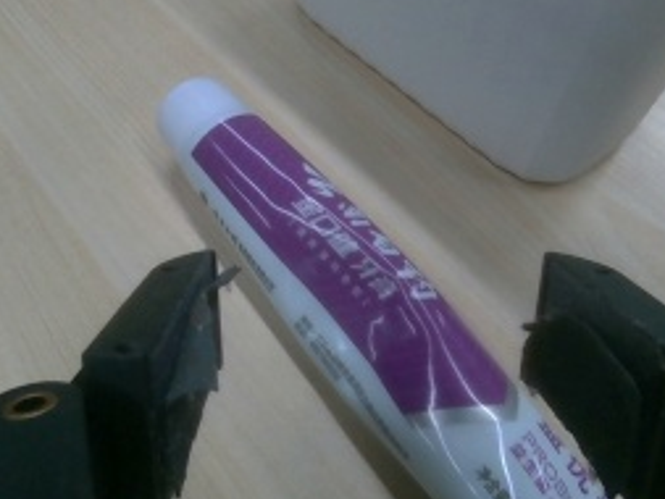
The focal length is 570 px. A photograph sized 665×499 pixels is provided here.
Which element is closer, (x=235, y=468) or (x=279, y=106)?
(x=235, y=468)

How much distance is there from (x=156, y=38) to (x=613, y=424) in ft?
0.713

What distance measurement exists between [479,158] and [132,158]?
12.3 centimetres

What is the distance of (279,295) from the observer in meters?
0.157

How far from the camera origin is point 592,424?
0.084 metres

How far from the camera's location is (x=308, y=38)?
235mm

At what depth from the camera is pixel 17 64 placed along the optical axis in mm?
219

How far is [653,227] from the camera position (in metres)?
0.195

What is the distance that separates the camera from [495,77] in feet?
0.587

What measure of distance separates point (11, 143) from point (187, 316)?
0.514 ft

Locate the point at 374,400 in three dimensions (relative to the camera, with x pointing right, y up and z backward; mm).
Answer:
(10, -37, -141)

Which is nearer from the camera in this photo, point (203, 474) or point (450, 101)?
point (203, 474)

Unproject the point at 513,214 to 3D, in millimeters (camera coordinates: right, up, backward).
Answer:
(61, 12, -194)

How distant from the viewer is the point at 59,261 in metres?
0.176

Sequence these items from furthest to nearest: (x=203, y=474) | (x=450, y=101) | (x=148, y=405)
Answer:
(x=450, y=101) > (x=203, y=474) > (x=148, y=405)

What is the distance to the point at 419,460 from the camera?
0.132m

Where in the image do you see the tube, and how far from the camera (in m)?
(348, 292), 0.149 m

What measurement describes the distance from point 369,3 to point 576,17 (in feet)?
0.264
